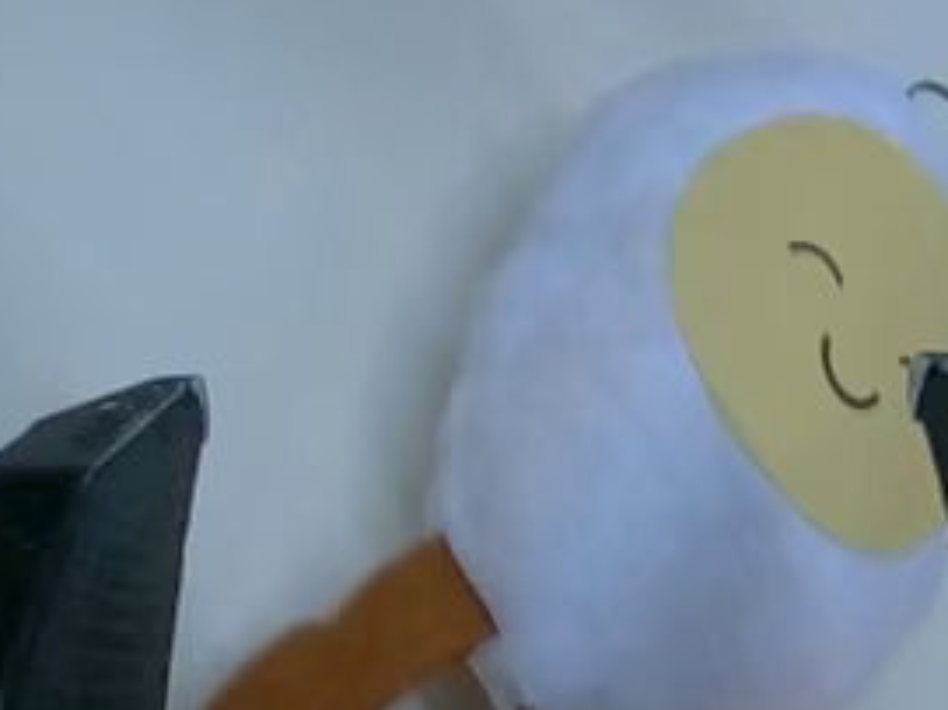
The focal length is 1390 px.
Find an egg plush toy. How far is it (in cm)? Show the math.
Pixel: (715, 445)
Edge pixels: (451, 386), (877, 668)
Size in the image = √((877 − 451)² + (668 − 386)²) = 511 px
True size ≈ 5.4 cm
Distance = focal length × true size / size in the image = 1390 × 5.4 / 511 = 14.7 cm
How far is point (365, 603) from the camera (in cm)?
14.5
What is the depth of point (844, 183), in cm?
15.9
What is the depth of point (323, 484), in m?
0.15
